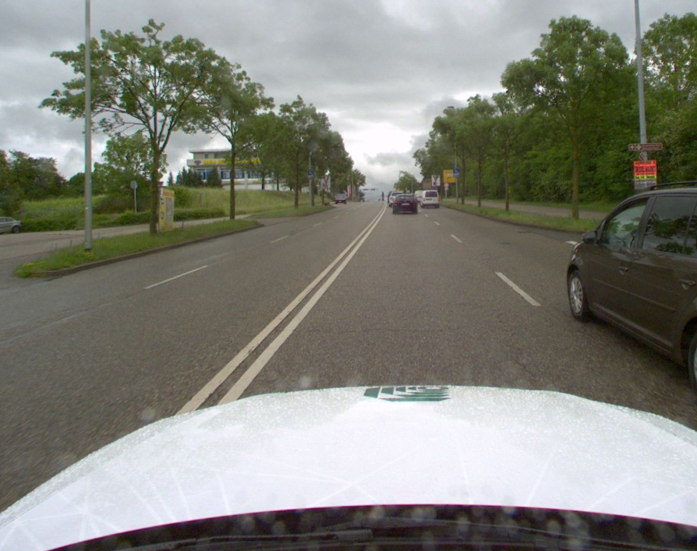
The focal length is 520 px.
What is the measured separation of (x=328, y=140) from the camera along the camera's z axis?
149 feet

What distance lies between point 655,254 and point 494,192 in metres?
65.5

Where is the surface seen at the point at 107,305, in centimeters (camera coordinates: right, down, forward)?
(-364, 39, 852)

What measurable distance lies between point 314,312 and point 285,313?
0.38 meters

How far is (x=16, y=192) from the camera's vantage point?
1899 inches

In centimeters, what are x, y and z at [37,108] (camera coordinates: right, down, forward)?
(-1039, -561, 1783)

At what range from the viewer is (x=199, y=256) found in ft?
49.5

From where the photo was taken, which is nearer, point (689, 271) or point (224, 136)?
point (689, 271)

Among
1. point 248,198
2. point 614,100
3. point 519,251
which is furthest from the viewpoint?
point 248,198

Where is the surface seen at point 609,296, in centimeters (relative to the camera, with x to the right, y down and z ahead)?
(260, 21, 501)

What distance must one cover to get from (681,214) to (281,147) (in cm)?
4466

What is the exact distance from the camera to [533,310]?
6.64 metres

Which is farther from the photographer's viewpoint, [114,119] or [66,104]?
[114,119]

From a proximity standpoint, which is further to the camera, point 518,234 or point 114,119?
point 114,119

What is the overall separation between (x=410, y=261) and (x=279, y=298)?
445cm

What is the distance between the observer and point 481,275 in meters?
9.34

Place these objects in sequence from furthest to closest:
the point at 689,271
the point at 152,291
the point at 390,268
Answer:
the point at 390,268 → the point at 152,291 → the point at 689,271

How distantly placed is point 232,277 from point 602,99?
15.7 meters

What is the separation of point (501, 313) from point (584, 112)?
14.4 m

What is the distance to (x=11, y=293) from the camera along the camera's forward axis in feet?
34.3

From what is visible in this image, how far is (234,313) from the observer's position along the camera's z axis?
7.11 meters

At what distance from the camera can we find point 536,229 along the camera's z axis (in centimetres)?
2006

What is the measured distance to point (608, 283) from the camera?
16.4 feet
